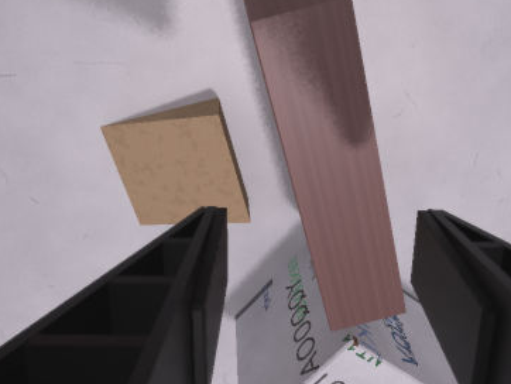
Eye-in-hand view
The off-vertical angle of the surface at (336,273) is 90°.
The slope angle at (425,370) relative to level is 90°.
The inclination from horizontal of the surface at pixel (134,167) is 22°.
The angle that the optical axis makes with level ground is 60°.
